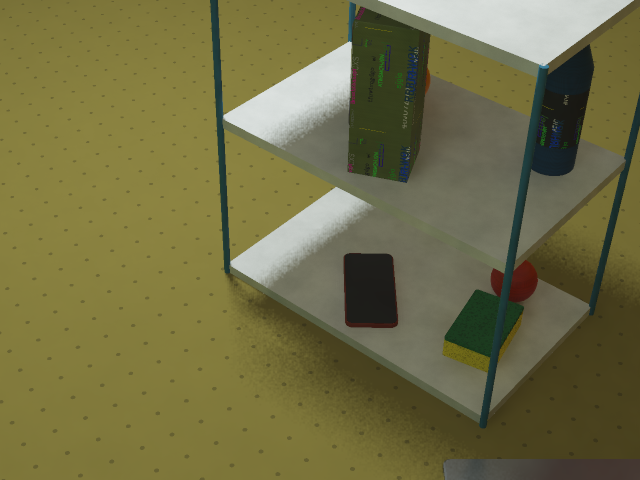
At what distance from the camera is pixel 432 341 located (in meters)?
1.447

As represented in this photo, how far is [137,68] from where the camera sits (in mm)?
2003

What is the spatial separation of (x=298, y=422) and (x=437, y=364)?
0.660 ft

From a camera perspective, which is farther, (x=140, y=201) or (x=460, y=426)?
(x=140, y=201)

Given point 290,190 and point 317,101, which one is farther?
point 290,190

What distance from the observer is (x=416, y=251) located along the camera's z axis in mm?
1590

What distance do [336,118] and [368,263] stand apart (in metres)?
0.248

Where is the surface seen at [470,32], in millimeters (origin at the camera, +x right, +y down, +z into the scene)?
(149, -206, 1074)

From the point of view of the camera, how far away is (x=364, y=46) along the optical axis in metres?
1.200

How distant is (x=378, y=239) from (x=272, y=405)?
0.348m

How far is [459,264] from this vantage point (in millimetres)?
1569

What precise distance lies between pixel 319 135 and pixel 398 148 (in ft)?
0.462

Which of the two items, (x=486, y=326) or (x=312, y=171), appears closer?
(x=312, y=171)

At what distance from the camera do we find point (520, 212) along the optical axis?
3.717 feet

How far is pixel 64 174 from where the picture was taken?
174.6 centimetres

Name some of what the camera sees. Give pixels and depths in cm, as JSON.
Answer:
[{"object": "box", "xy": [386, 96], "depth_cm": 123.2}]

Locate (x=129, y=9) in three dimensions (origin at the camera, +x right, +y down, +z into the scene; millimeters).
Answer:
(-383, -463, 2178)

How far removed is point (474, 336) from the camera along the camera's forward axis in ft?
4.614
